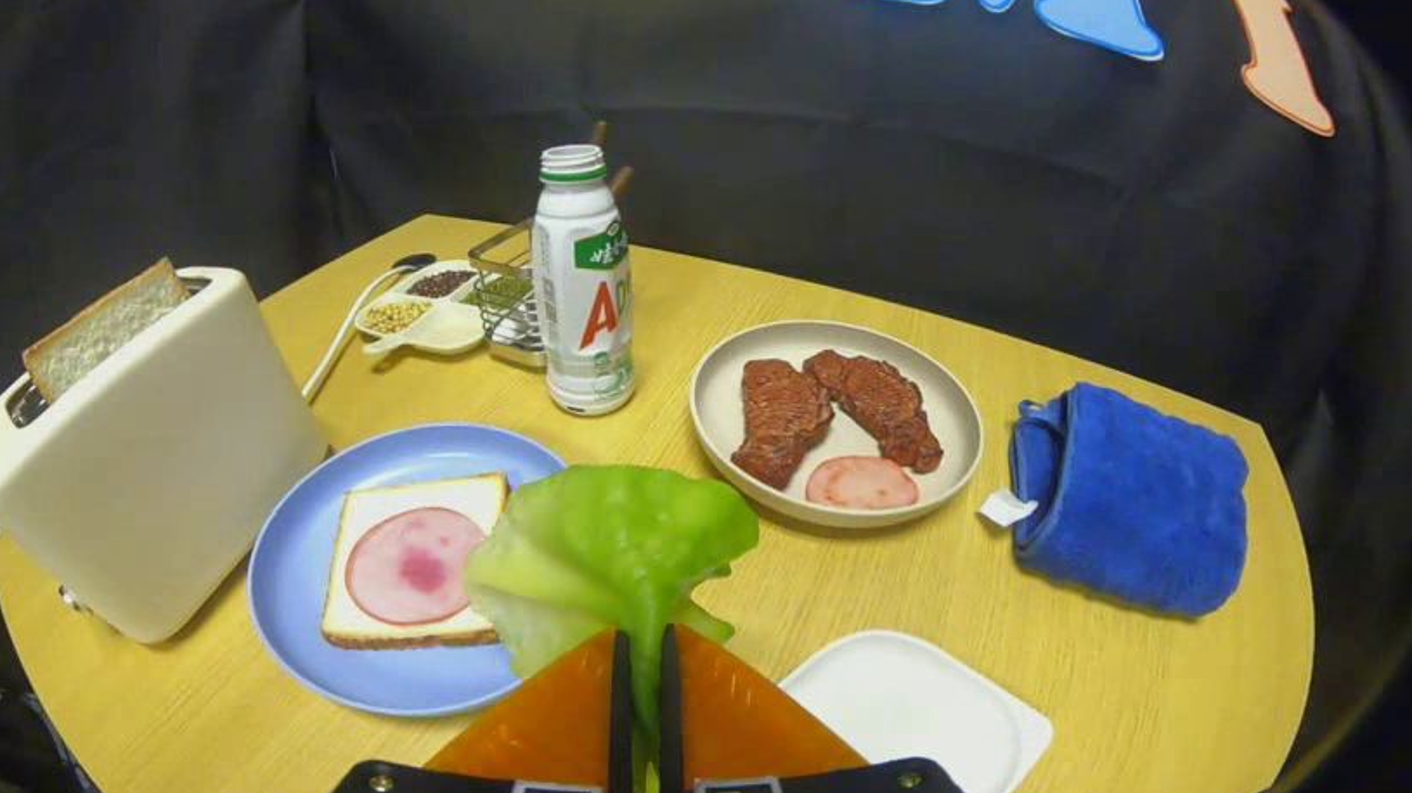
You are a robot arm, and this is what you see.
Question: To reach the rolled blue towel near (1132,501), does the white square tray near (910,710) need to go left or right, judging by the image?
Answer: Right.

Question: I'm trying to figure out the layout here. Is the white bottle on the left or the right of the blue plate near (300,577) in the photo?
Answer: Right.

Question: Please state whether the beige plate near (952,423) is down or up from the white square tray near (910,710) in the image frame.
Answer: Up.

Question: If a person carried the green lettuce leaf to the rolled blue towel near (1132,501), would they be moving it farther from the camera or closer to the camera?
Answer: Farther.

